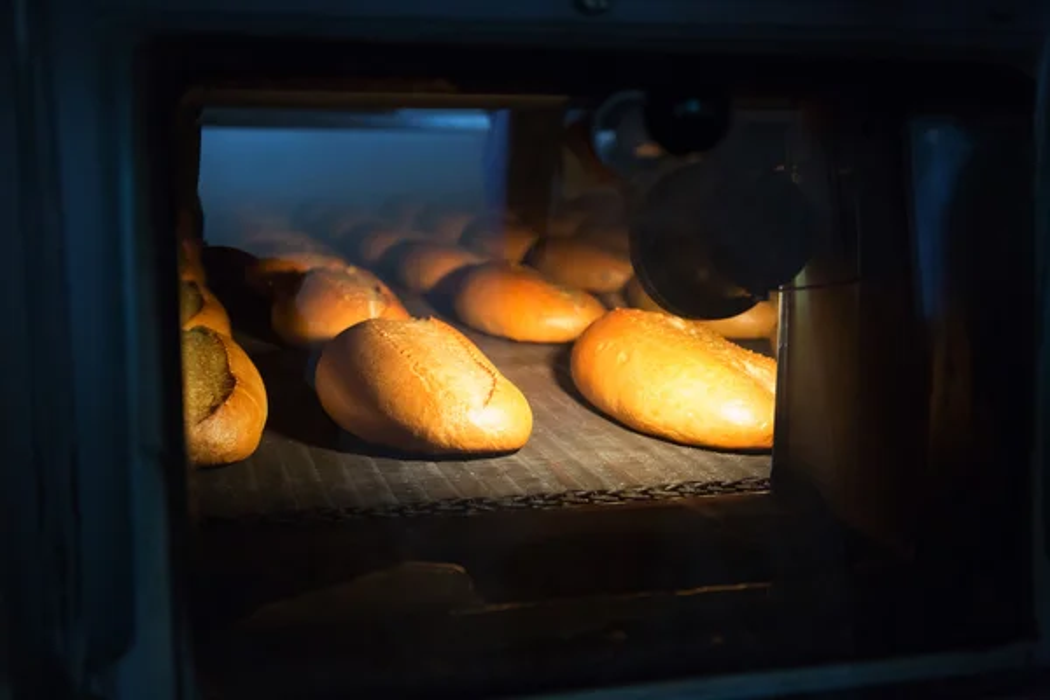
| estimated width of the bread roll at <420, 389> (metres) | 0.084 |
